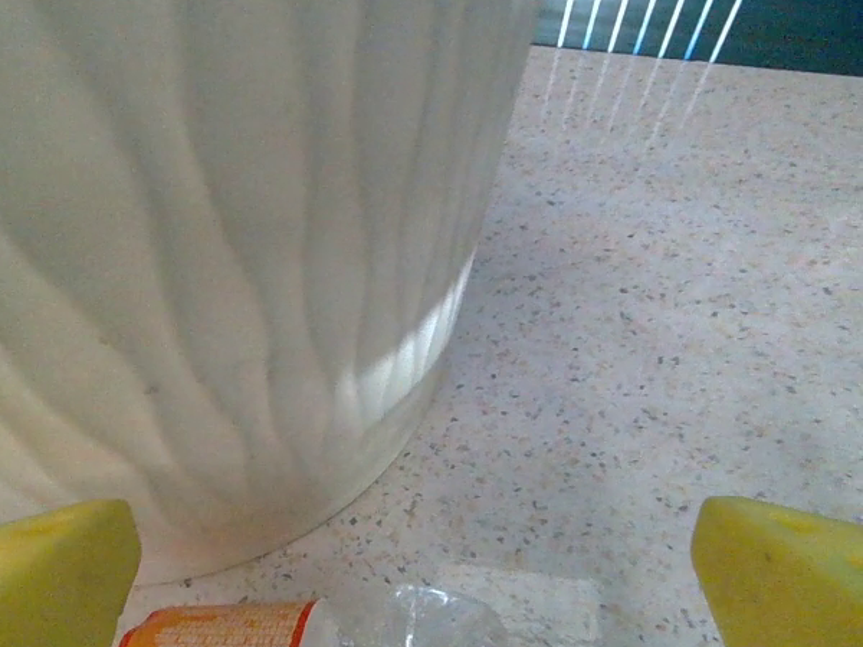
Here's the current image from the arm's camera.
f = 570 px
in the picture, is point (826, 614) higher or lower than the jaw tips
lower

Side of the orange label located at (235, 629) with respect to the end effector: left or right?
left

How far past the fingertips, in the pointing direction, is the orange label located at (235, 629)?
0.014 metres

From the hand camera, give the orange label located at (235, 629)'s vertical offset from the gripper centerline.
down 0.048 metres

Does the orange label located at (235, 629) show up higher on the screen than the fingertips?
no

